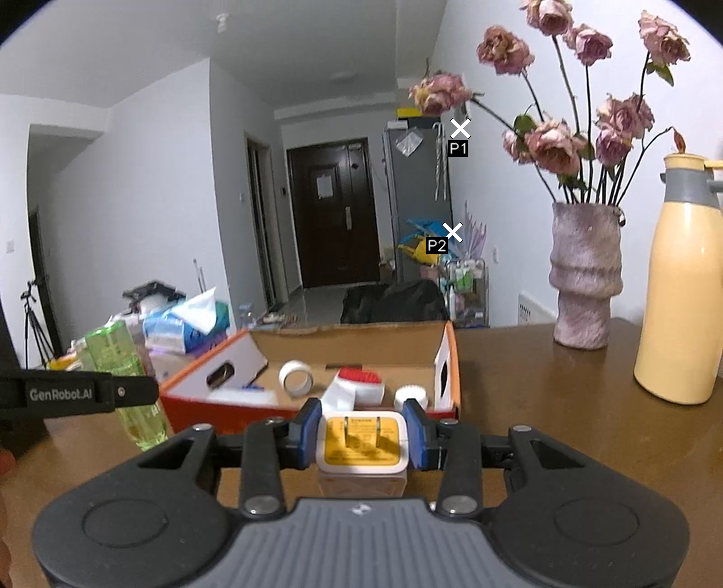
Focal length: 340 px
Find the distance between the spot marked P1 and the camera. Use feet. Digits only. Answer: 6.7
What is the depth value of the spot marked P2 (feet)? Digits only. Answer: 9.5
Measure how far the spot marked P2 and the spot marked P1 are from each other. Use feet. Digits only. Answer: 3.4
